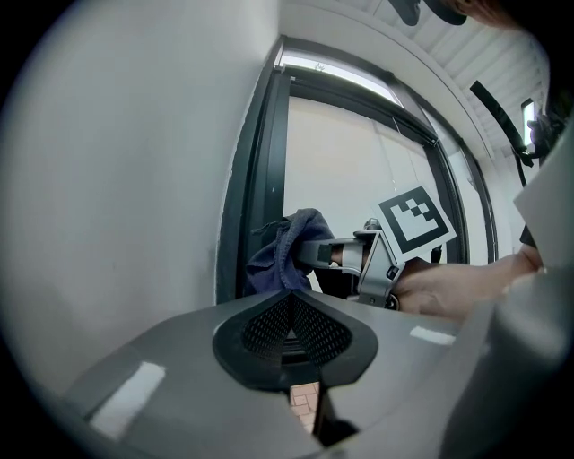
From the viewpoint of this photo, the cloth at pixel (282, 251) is 0.139 m away.
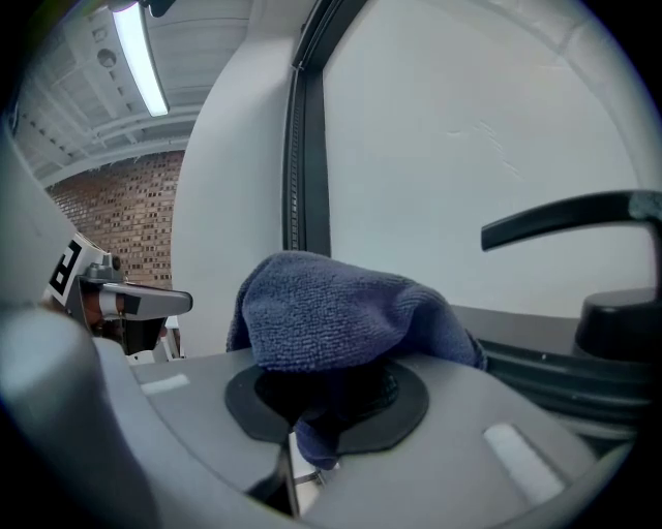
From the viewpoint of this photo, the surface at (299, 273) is 0.071 m away.
